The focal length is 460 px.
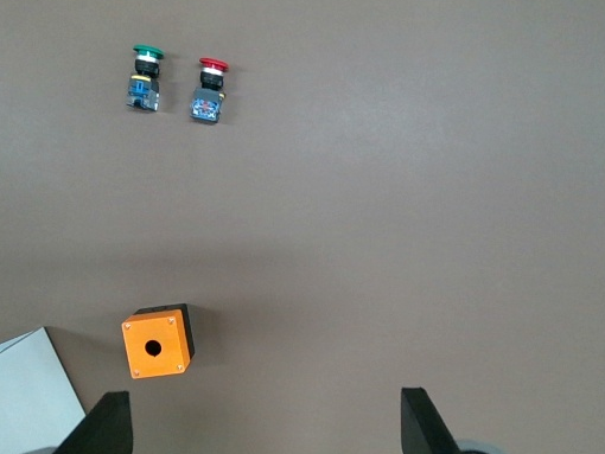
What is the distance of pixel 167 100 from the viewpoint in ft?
2.04

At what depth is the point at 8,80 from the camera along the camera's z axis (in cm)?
61.6

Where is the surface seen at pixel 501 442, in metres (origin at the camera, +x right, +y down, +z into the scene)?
(0.297, 0.323, 0.683)

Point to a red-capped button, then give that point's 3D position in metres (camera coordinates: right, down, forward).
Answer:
(209,88), at (-0.122, -0.182, 0.602)

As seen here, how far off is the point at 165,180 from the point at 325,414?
1.348ft

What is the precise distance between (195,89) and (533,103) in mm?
458

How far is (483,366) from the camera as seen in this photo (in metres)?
0.67

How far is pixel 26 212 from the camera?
63.8cm

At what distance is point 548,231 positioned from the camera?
644 millimetres

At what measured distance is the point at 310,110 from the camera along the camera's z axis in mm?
623

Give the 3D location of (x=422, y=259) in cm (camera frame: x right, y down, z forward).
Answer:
(16.9, 4.5, 64.8)

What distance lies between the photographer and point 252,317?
0.66 meters

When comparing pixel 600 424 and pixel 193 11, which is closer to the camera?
pixel 193 11

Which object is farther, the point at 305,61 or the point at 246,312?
the point at 246,312

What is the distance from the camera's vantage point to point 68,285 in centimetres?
65.1

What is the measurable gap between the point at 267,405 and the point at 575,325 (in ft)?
1.52

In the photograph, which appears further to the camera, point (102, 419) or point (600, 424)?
point (600, 424)

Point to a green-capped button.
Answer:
(144, 76)

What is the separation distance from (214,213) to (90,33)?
292mm
